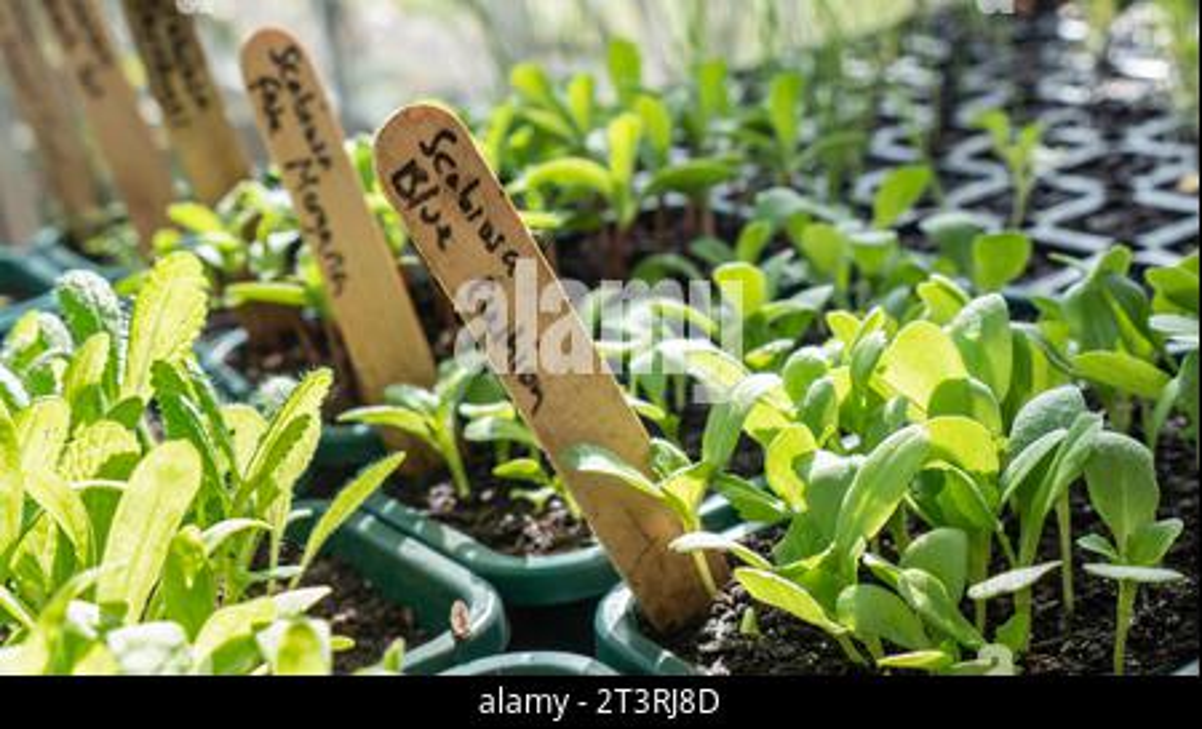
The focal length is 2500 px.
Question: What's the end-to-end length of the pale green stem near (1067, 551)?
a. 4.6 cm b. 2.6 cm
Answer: b

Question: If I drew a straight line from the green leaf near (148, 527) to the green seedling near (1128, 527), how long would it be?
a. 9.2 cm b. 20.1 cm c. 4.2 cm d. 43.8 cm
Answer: b

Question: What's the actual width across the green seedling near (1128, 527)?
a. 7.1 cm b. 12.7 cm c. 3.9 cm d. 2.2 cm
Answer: d

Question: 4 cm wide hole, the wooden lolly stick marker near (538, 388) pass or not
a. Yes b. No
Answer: a

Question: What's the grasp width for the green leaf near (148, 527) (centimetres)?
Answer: 1.1 cm

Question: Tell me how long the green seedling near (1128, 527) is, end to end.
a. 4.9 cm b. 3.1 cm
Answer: a

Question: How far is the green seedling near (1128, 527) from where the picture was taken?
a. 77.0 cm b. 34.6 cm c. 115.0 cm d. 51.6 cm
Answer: d

